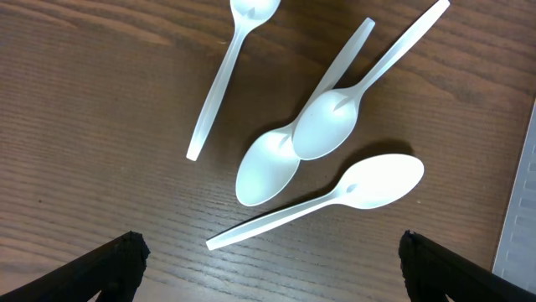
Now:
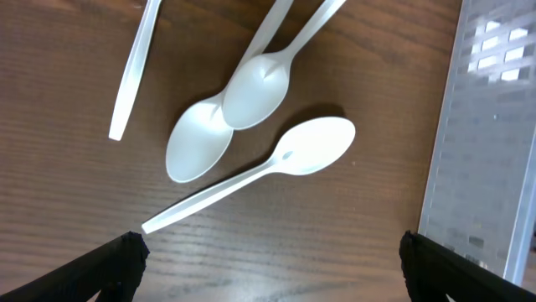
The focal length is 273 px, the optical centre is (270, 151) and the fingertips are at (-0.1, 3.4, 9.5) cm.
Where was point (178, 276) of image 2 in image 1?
[234, 295]
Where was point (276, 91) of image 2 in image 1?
[345, 124]
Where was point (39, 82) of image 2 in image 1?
[135, 105]
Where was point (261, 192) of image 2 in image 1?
[320, 222]
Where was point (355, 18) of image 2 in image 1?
[428, 56]
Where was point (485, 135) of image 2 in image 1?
out of view
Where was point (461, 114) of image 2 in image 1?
out of view
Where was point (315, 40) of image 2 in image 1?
[386, 77]
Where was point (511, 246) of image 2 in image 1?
out of view
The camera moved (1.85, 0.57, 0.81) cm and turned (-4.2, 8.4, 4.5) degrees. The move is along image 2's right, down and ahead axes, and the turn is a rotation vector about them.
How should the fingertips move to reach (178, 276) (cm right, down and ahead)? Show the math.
Match in image 1: (234, 295)
Lens distortion: small
With the camera's turn undone = (234, 295) rotated by (4.2, -8.4, -4.5) degrees = (205, 278)
Shift in x = 205 - 178 = 27 px
Pixels from centre = 205 - 270 = -65 px
Depth = (focal length * move right - pixels from centre * move ahead) / shift = (273 * 1.85 - (-65) * 0.81) / 27 = (505.05 - (-52.65)) / 27 = 557.7 / 27 = 20.7 cm
Right of the camera = (x - centre x) * depth / focal length = (178 - 270) * 20.7 / 273 = -7.0 cm
Down from the camera = (y - centre y) * depth / focal length = (276 - 151) * 20.7 / 273 = 9.5 cm
From the fingertips = (right, down, depth) - fingertips = (-7.0, 9.5, 20.7) - (-0.1, 3.4, 9.5) = (-6.9, 6.1, 11.2) cm
Between the fingers? no
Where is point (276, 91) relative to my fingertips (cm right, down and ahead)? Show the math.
Match in image 1: (345, 124)
Lens distortion: small
With the camera's turn undone = (345, 124) rotated by (4.2, -8.4, -4.5) degrees = (301, 100)
Shift in x = 301 - 276 = 25 px
Pixels from centre = 301 - 270 = 31 px
Depth = (focal length * move right - pixels from centre * move ahead) / shift = (273 * 1.85 - 31 * 0.81) / 25 = (505.05 - 25.11) / 25 = 479.94 / 25 = 19.2 cm
Right of the camera = (x - centre x) * depth / focal length = (276 - 270) * 19.2 / 273 = 0.4 cm
Down from the camera = (y - centre y) * depth / focal length = (91 - 151) * 19.2 / 273 = -4.2 cm
From the fingertips = (right, down, depth) - fingertips = (0.4, -4.2, 19.2) - (-0.1, 3.4, 9.5) = (0.5, -7.6, 9.7) cm
Between the fingers? no
